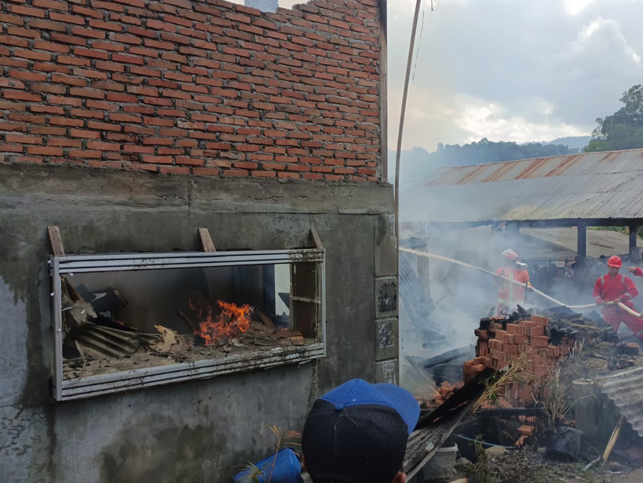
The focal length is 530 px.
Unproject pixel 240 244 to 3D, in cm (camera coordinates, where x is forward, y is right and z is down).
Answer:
(524, -78, 3)

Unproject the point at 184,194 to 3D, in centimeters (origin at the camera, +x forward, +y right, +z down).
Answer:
(495, -123, -43)

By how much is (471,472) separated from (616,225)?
11393 mm

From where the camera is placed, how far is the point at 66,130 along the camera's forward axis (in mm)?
4452

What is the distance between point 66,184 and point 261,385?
2.52 metres

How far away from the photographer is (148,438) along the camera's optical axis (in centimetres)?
470

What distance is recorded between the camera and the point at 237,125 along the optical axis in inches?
206

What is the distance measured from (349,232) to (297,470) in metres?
2.45

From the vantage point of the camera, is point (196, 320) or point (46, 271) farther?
point (196, 320)

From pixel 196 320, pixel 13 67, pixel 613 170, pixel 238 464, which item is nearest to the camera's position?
pixel 13 67

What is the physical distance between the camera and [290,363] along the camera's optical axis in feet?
17.9

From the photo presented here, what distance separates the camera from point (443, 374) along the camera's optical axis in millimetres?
8298

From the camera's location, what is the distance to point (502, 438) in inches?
247

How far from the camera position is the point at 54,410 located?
4.33 metres

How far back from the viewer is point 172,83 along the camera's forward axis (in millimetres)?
4910

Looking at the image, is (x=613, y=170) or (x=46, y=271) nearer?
(x=46, y=271)

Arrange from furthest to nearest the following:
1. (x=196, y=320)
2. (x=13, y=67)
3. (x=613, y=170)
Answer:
(x=613, y=170) → (x=196, y=320) → (x=13, y=67)

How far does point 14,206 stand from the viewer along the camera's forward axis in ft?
13.9

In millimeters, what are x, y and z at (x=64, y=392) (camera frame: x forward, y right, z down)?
(4201, -1937, 1142)

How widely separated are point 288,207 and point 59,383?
2.52 m

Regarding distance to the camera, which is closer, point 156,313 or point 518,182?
point 156,313

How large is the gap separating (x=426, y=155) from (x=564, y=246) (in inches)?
1506

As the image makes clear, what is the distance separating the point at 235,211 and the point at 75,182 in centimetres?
138
